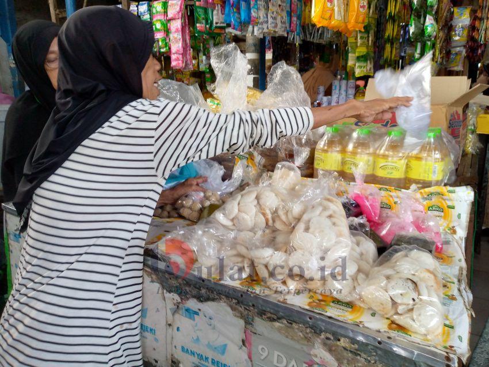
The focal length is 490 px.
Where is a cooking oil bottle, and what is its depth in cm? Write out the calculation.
Position in the image: (428, 162)
Opposite edges: (417, 186), (440, 129)
Size in the image = √((440 − 417)² + (186 − 129)²) = 61 px
True size ≈ 19.3 cm
Distance from the camera = focal length × true size / size in the image = 490 × 19.3 / 61 = 155.0 cm
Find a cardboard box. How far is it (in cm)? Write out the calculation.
Position in the image: (446, 103)
Opposite edges: (367, 86), (465, 108)
Size in the image = √((465 − 367)² + (108 − 86)²) = 100 px
True size ≈ 38.6 cm
Distance from the camera = focal length × true size / size in the image = 490 × 38.6 / 100 = 189.1 cm
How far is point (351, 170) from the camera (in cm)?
164.7
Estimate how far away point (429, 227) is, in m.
1.39
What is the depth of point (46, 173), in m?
1.23
